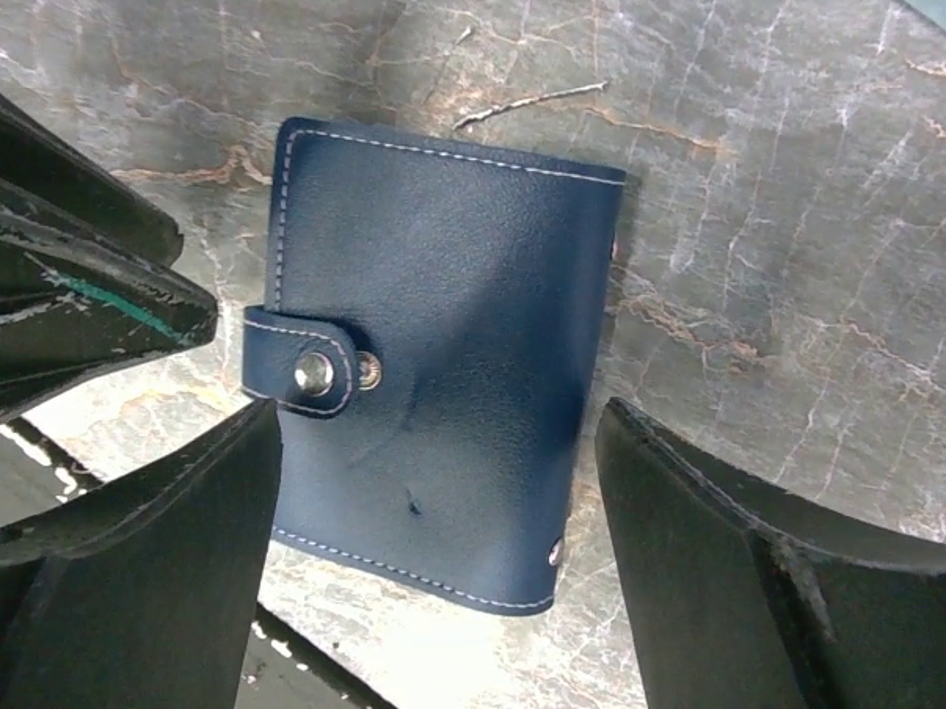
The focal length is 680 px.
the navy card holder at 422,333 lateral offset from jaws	Left: 0.3 centimeters.
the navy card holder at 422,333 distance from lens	14.8 centimeters.
